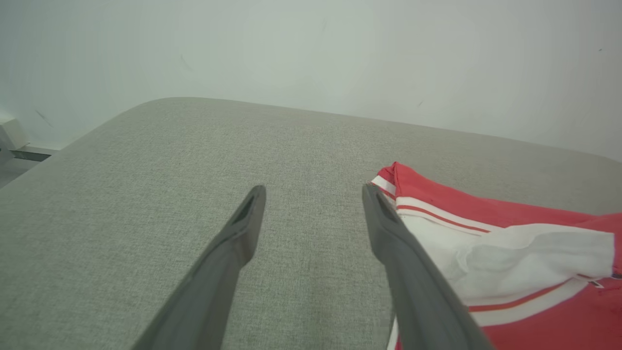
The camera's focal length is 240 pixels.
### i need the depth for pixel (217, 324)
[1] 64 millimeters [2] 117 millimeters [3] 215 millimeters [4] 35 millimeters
[1]

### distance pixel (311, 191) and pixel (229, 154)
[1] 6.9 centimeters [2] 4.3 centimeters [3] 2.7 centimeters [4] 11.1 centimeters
[4]

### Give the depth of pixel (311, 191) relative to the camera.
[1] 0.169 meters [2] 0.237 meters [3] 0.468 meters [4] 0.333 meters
[2]

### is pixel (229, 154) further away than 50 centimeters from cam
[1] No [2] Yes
[1]

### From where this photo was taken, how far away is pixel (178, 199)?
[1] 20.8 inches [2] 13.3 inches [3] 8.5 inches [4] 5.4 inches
[3]

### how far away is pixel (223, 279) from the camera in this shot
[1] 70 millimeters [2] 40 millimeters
[1]

